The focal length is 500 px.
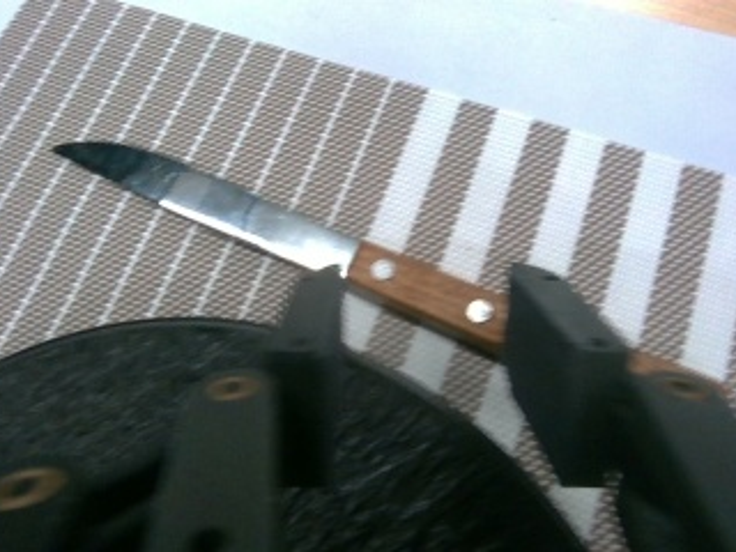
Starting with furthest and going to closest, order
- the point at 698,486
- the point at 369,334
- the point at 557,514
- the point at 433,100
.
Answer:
the point at 433,100, the point at 369,334, the point at 557,514, the point at 698,486

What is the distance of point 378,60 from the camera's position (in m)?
0.16

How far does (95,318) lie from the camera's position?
0.479 ft

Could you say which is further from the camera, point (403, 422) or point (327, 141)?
point (327, 141)

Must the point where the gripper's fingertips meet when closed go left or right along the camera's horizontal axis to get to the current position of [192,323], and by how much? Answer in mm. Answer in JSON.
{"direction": "left", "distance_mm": 52}

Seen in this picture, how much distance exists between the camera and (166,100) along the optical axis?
0.546ft

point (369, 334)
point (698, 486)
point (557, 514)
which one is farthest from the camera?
point (369, 334)

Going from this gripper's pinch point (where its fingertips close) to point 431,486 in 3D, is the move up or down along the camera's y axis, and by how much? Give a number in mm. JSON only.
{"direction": "down", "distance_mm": 39}

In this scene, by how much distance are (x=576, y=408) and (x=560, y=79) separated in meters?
0.12

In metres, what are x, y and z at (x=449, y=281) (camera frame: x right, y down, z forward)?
(0.021, 0.001, 0.129)

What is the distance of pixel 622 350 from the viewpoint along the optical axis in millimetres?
72

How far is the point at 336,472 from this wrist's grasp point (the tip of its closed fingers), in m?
0.04

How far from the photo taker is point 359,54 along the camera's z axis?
165 millimetres

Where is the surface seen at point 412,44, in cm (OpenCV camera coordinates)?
(1.5, -7.6, 16.4)

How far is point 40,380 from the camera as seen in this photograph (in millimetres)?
119

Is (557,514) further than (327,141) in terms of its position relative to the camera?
No

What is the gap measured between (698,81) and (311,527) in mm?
169

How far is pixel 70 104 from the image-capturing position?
0.17 meters

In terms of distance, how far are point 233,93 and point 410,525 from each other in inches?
5.45

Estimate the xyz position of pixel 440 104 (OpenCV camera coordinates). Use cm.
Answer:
(2.3, -5.4, 15.7)

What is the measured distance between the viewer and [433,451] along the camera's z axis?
0.11 metres

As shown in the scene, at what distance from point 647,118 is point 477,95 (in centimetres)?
5.2

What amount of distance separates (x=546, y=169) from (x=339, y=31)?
84mm

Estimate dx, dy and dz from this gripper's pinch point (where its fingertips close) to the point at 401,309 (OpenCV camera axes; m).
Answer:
(-0.002, 0.002, 0.021)

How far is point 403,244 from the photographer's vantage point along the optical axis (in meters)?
0.14

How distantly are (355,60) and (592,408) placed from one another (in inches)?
5.26

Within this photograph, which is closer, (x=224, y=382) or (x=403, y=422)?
(x=224, y=382)
